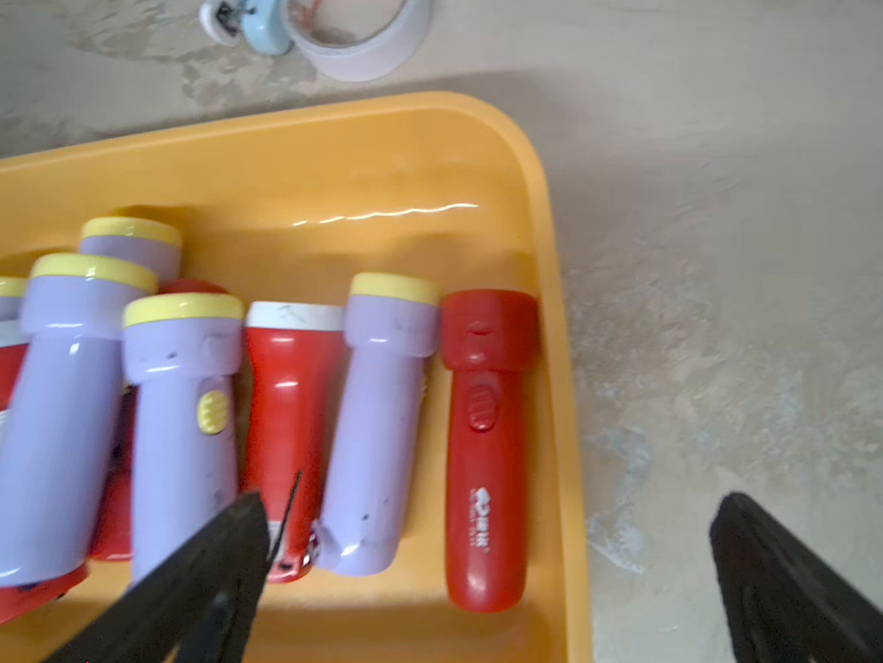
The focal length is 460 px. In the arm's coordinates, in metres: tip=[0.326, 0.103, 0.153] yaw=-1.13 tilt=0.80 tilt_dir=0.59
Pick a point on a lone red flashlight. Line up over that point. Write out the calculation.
Lone red flashlight: pixel (487, 448)
Spot straight below the gripper: (536, 476)
Gap right in the image: about -0.018 m
Gap up in the image: about 0.012 m
Image right, in the arm's axes = (cos(yaw), sin(yaw)) = (cos(-1.13), sin(-1.13)) = (0.427, -0.904)
Image up, in the arm's axes = (-sin(yaw), cos(yaw)) = (0.904, 0.427)
Move = gap right * image right + gap up * image up = -0.018 * (0.427, -0.904) + 0.012 * (0.904, 0.427) = (0.003, 0.021) m
New position = tip + move = (0.326, 0.103) + (0.003, 0.021) = (0.329, 0.124) m
Distance to move = sqrt(0.003^2 + 0.021^2) = 0.021 m
Already lined up (within 0.02 m)? 0.021 >= 0.02, so no
